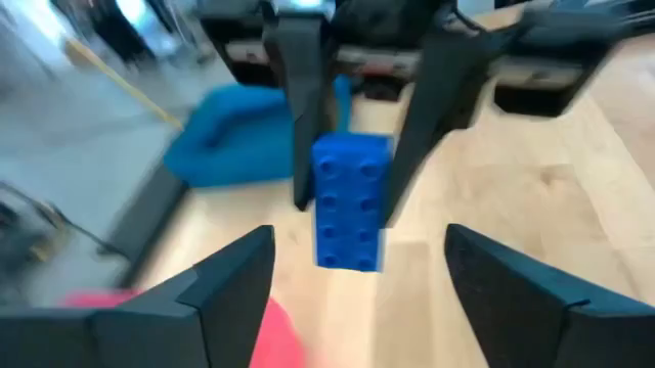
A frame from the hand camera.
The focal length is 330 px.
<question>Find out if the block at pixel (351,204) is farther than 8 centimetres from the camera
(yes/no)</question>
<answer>Yes</answer>
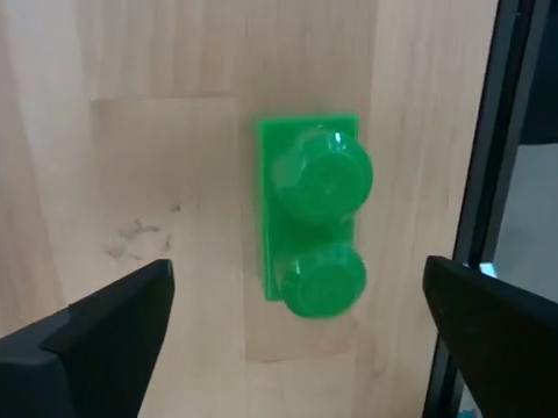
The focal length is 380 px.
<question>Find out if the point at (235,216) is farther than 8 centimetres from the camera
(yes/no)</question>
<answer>Yes</answer>
